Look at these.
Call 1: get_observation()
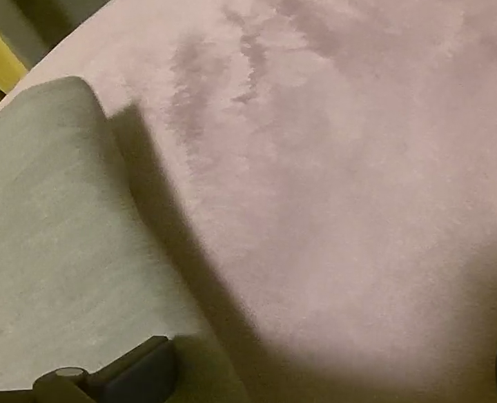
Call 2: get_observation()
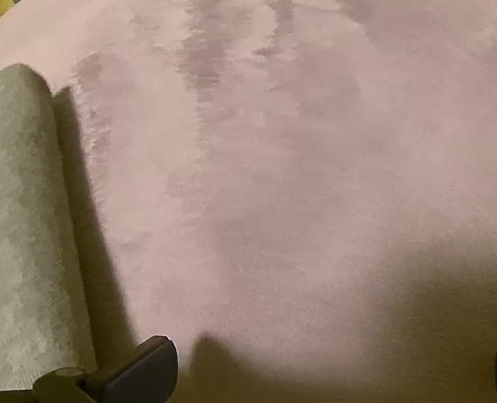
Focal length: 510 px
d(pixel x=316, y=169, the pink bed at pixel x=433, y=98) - 6cm.
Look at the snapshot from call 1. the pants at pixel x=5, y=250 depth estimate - 21cm.
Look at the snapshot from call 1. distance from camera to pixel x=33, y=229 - 20cm.
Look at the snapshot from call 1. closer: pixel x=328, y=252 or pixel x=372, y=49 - Pixel x=328, y=252.
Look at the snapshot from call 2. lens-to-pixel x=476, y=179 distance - 18cm.
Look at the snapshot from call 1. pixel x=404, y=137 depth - 21cm.
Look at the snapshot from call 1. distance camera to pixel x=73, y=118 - 23cm.
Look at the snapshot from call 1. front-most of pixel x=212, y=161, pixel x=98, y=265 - Pixel x=98, y=265.
